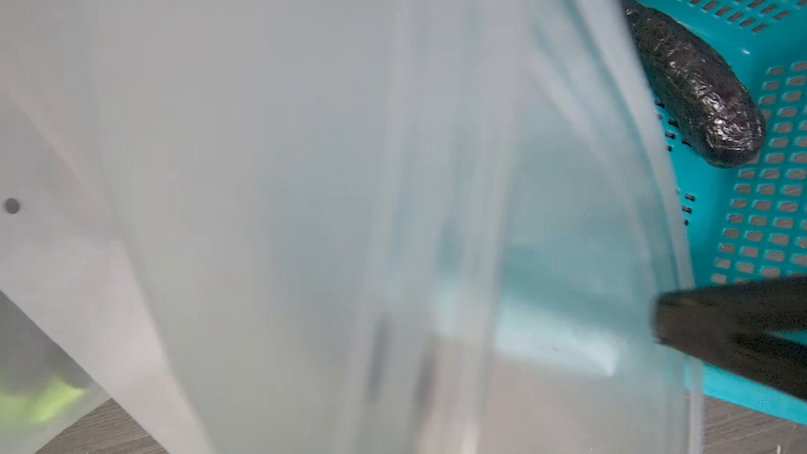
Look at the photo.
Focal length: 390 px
Relative to the camera, the dark purple eggplant sits at a depth of 26 cm.
Tip to tip, the dark purple eggplant measures about 12 cm.
